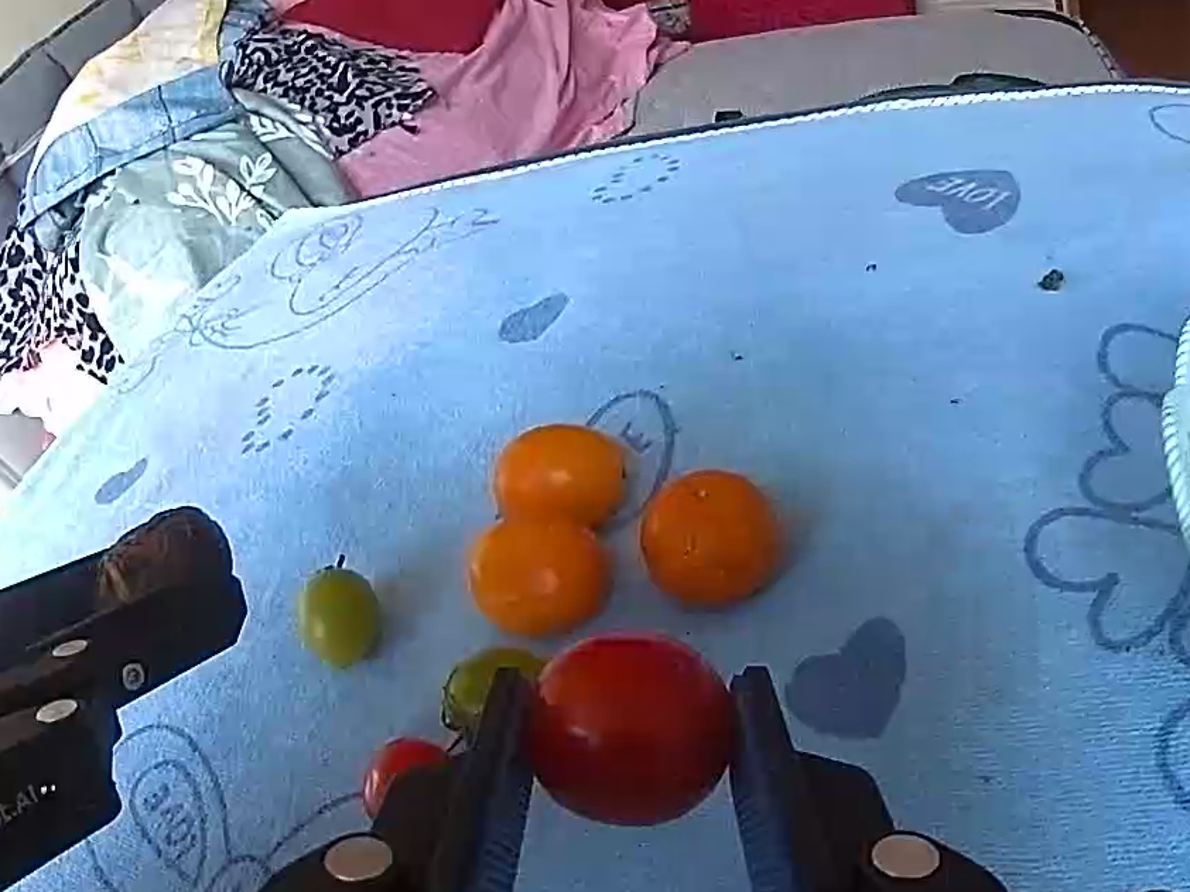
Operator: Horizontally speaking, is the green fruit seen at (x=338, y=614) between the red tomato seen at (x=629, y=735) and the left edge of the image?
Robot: Yes
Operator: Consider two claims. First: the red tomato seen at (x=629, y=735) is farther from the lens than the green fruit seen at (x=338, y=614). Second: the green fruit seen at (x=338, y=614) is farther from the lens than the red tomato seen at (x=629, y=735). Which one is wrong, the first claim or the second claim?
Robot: The first claim
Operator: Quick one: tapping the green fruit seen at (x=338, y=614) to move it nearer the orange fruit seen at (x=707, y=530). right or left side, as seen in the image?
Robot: Left
